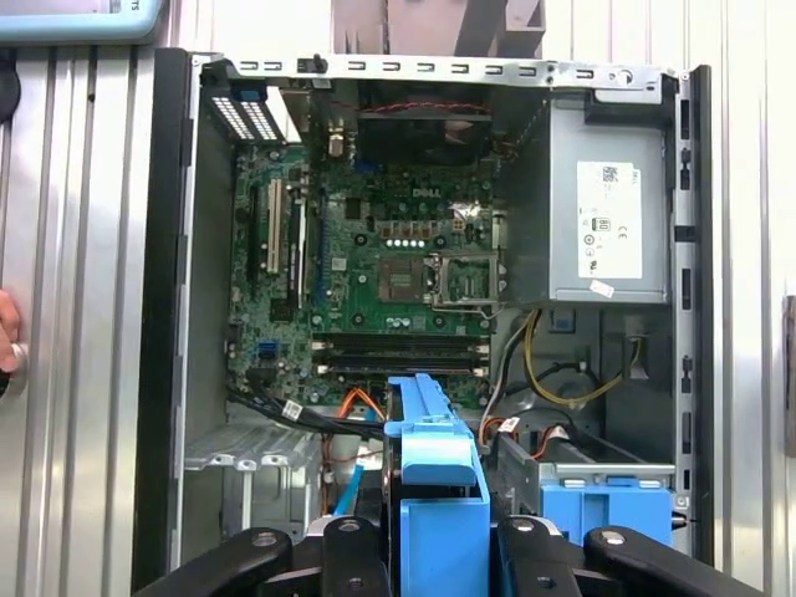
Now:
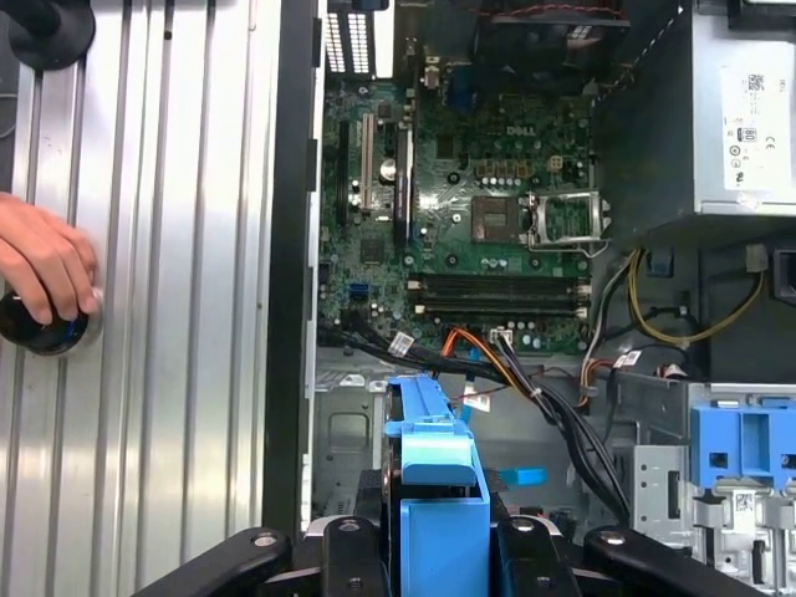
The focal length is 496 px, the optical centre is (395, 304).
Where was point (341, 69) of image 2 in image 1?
[250, 136]
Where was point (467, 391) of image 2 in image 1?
[360, 451]
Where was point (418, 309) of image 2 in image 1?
[320, 369]
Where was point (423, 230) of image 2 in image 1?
[329, 291]
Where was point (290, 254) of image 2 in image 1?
[159, 345]
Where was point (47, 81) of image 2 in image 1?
out of view
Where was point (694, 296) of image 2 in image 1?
[595, 351]
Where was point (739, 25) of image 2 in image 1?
[594, 119]
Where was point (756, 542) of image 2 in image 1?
out of view
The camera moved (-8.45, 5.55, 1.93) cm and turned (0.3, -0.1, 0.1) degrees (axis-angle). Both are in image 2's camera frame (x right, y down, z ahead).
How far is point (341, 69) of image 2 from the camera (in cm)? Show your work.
Same point in image 1: (250, 136)
Lens distortion: small
With the camera's turn undone = (250, 136) rotated by (-0.3, 0.1, -0.1) degrees = (251, 139)
Shift in x = 251 − 341 = -90 px
Pixels from centre = 251 − 395 = -144 px
Depth = (focal length × move right − pixels from centre × move ahead) ÷ shift = (496 × (-8.45) − (-144) × 1.93) ÷ (-90) = (-4191.2 − (-277.92)) ÷ (-90) = -3913.28 ÷ (-90) = 43.5 cm
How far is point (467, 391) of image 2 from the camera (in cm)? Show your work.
Same point in image 1: (360, 451)
Lens distortion: small
With the camera's turn undone = (360, 451) rotated by (-0.3, 0.1, -0.1) degrees = (361, 454)
Shift in x = 361 − 467 = -106 px
Pixels from centre = 361 − 395 = -34 px
Depth = (focal length × move right − pixels from centre × move ahead) ÷ shift = (496 × (-8.45) − (-34) × 1.93) ÷ (-106) = (-4191.2 − (-65.62)) ÷ (-106) = -4125.58 ÷ (-106) = 38.9 cm
